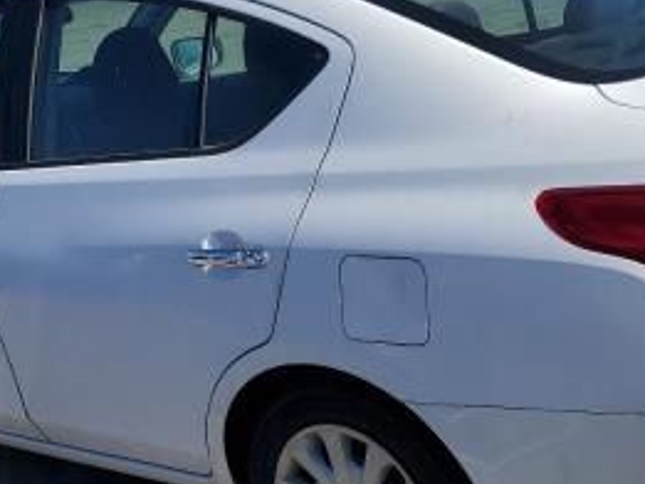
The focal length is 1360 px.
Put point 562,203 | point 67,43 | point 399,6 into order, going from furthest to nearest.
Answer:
point 67,43
point 399,6
point 562,203

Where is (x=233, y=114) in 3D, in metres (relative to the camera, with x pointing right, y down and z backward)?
(-0.21, -0.30, -3.19)

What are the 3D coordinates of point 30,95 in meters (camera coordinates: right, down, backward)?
(-0.79, -0.40, -3.70)

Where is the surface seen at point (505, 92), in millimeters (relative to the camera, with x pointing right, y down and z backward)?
(370, -302, -2756)

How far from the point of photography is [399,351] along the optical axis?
2744 mm

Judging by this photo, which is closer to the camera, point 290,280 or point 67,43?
point 290,280

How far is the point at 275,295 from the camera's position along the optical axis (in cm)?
295

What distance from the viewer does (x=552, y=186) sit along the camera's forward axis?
259cm

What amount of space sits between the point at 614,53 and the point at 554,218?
56 cm

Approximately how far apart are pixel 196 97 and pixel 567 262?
45.8 inches

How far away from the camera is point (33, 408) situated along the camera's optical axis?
3718 mm

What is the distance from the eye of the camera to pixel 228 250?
306 centimetres

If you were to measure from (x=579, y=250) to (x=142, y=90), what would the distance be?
1.41 meters

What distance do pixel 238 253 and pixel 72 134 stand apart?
0.80 meters

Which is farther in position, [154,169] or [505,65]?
[154,169]

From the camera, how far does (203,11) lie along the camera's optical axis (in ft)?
10.8

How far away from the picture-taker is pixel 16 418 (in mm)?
3813

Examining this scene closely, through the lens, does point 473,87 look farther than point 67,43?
No

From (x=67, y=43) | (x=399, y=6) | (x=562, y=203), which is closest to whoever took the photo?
(x=562, y=203)

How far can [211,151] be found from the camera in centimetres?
322

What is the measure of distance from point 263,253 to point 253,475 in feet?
1.90

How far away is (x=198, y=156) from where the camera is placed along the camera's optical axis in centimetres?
324

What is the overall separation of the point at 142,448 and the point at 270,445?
47 centimetres
